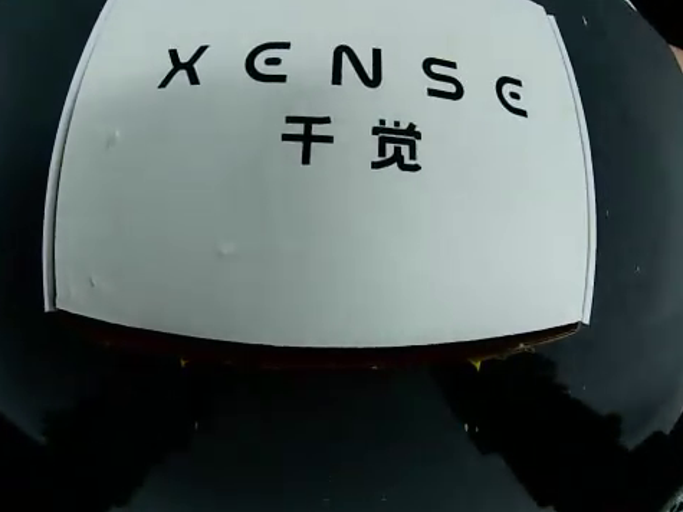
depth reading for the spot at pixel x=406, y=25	7 centimetres
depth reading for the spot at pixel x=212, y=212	7 centimetres
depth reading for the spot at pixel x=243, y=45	7 centimetres
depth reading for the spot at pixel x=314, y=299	7 centimetres
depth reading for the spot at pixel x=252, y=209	7 centimetres
